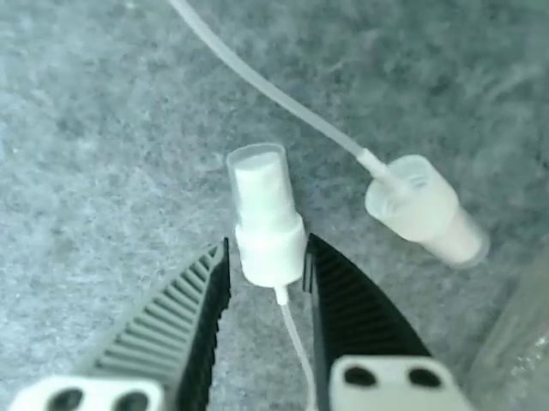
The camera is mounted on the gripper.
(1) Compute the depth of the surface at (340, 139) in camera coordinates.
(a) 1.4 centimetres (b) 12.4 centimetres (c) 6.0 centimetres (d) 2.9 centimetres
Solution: b
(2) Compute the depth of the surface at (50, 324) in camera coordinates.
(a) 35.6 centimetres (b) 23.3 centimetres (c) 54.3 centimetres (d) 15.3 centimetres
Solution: d
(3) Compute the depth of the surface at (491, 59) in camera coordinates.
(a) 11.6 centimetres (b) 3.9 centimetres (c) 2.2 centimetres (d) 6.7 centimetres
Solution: a
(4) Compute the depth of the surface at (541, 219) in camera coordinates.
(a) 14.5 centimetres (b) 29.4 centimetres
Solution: a
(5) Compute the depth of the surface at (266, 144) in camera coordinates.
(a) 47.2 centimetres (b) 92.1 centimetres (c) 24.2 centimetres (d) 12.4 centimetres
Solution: d
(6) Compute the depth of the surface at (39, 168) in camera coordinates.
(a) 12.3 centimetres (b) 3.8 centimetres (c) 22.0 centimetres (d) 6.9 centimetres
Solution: a
